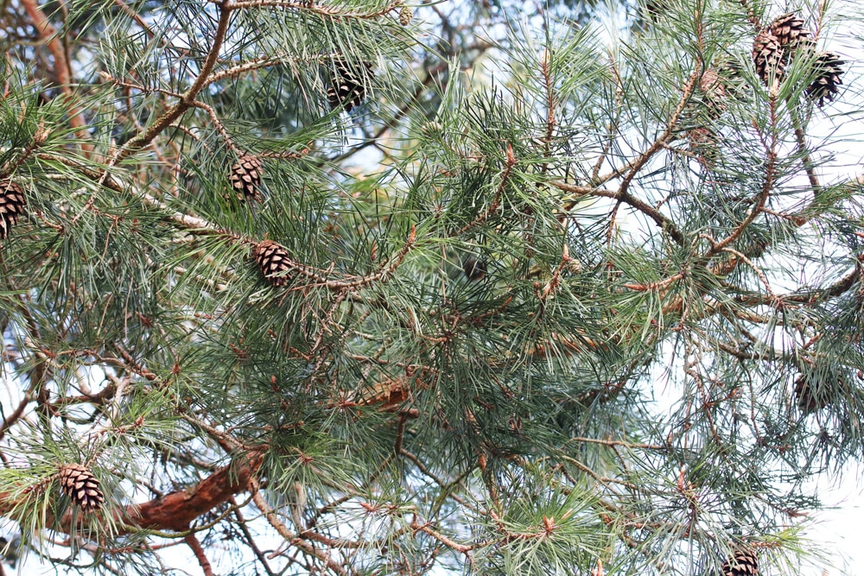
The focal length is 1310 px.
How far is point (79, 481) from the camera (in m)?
1.106
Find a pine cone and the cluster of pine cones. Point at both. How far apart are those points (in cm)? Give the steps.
Pine cone: pixel (826, 78), depth ≈ 115.8 cm
Cluster of pine cones: pixel (791, 45), depth ≈ 112.6 cm
Difference in the image plane ≈ 4.6 cm
Depth difference = 115.8 - 112.6 = 3.2 cm
Straight-line distance = sqrt(difference in the image plane^2 + depth difference^2) = sqrt(4.6^2 + 3.2^2) = 5.6 cm
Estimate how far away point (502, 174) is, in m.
1.094
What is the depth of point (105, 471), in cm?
113.8
